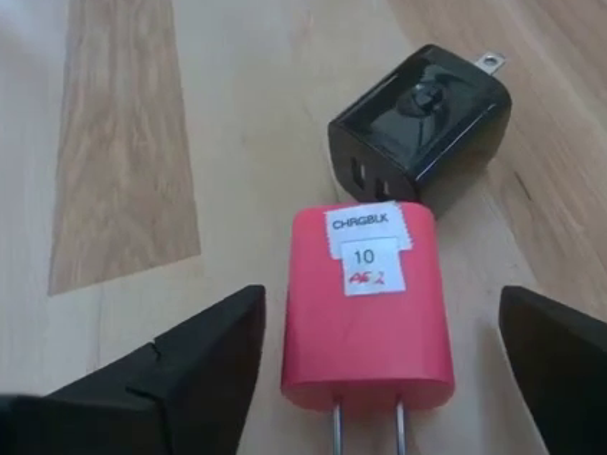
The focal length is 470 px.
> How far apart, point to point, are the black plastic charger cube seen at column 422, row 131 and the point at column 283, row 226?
Best guess: 5.1 cm.
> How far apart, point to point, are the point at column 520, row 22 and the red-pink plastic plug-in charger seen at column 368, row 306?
Best guess: 14.2 cm.
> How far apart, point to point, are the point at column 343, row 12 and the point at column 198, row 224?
Best guess: 10.8 cm.
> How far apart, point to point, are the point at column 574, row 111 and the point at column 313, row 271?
Best guess: 11.1 cm.
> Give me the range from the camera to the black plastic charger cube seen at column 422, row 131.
The depth is 11.1 cm.
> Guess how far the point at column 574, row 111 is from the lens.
14.5 cm or so.
